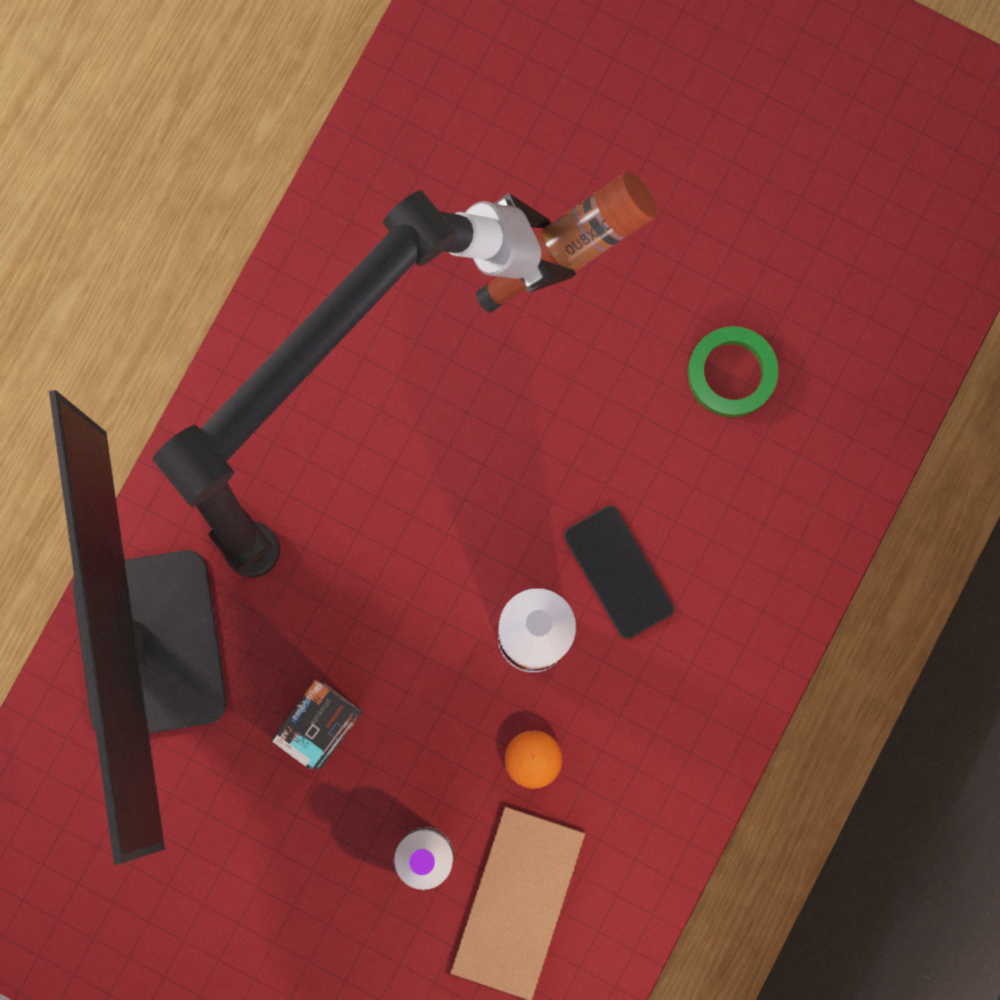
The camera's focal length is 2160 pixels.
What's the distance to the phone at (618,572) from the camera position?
2.72 m
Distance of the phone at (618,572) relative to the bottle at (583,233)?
0.51 m
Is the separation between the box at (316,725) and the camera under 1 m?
No
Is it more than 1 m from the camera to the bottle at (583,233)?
Yes
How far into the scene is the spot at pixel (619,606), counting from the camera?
2.71 m
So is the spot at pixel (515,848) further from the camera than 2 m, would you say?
Yes
